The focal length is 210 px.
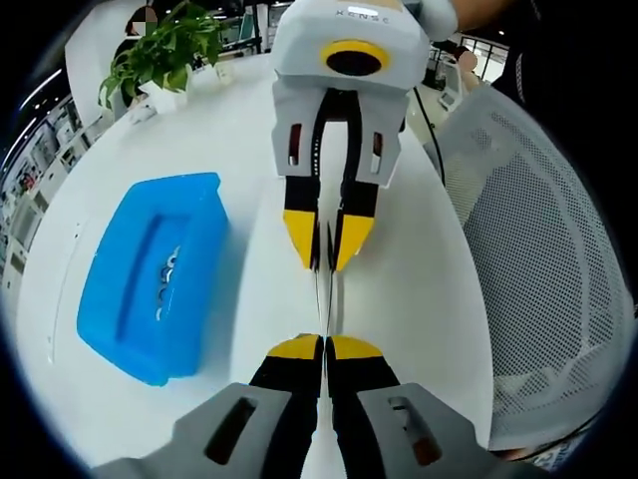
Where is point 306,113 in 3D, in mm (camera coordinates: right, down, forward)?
(-9, -77, 111)

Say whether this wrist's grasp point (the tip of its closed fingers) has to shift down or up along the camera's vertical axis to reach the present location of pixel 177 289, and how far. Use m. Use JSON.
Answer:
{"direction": "up", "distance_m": 0.027}

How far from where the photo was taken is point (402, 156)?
0.875 ft

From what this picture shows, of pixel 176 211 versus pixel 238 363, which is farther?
pixel 176 211

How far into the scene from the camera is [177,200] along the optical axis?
17.1cm

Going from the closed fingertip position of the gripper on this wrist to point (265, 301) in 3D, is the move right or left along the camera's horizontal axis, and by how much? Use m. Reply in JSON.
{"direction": "left", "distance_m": 0.046}

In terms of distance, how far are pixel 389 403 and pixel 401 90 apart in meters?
0.146

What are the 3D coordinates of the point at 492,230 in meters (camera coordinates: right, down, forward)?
(0.209, -0.012, 0.193)

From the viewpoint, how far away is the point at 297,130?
0.116 meters

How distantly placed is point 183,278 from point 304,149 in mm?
114

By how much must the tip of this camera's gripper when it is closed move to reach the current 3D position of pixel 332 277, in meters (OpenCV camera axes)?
(0.005, -0.028, 0.050)

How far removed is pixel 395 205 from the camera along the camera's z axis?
0.212 metres

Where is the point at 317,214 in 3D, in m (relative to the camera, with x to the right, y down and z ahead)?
(-0.003, -0.017, 0.136)

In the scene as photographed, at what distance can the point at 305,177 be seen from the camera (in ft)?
0.412

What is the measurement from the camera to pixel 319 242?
152mm

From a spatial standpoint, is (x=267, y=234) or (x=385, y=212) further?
(x=385, y=212)

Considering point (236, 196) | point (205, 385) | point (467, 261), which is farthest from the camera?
point (236, 196)

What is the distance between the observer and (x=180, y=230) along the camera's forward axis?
182 mm

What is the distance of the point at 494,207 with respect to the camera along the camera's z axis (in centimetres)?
19.4

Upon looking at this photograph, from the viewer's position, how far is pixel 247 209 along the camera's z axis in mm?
202

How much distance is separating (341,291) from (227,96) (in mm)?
558

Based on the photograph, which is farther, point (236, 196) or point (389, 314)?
point (236, 196)

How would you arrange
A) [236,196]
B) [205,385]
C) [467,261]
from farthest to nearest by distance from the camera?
[236,196], [467,261], [205,385]

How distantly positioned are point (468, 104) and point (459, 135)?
0.056 m

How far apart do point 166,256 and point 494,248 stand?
356 millimetres

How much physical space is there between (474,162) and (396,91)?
23.4cm

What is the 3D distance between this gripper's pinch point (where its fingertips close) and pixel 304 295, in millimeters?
47
